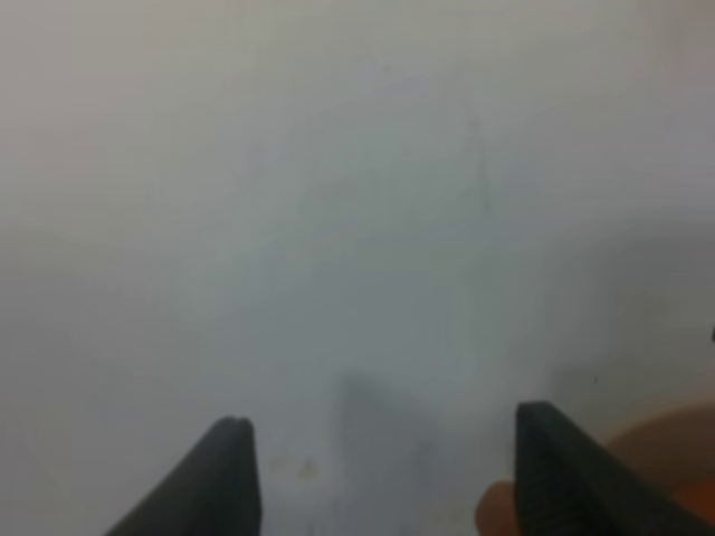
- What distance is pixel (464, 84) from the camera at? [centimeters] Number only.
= 16.1
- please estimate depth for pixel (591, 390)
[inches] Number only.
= 6.3
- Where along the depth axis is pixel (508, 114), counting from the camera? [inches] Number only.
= 6.3
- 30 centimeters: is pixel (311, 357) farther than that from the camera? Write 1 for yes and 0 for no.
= 0
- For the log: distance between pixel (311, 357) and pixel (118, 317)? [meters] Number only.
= 0.048
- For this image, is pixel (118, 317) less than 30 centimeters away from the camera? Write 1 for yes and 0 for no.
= 1
